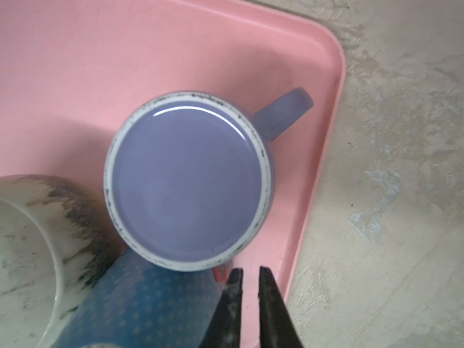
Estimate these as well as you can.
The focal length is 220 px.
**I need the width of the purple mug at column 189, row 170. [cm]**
The purple mug at column 189, row 170: about 7.2 cm.

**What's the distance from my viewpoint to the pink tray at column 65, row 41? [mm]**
184 mm, roughly.

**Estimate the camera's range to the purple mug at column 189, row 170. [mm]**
Roughly 99 mm from the viewpoint.

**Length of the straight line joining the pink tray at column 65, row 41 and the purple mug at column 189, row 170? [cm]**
That's roughly 17.9 cm.

